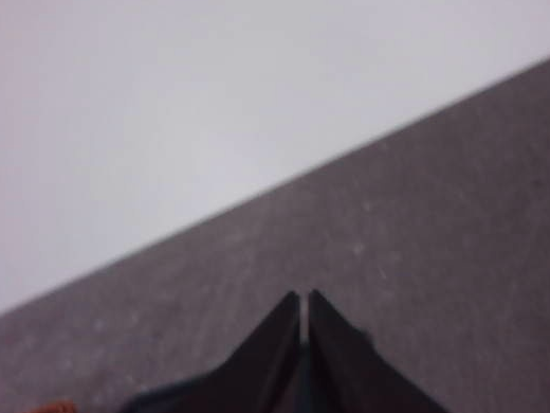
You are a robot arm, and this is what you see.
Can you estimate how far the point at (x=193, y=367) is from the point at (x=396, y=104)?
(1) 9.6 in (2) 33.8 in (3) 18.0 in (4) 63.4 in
(3) 18.0 in
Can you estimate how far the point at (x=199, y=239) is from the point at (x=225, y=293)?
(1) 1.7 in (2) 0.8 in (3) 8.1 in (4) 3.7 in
(3) 8.1 in
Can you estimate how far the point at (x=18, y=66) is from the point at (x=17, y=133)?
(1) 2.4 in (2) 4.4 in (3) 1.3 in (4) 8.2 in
(2) 4.4 in
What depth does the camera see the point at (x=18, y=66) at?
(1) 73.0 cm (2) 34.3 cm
(1) 73.0 cm
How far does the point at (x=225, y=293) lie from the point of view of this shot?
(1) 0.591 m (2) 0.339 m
(1) 0.591 m
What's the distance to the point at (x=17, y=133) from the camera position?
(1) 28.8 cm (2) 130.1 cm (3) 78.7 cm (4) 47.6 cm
(3) 78.7 cm
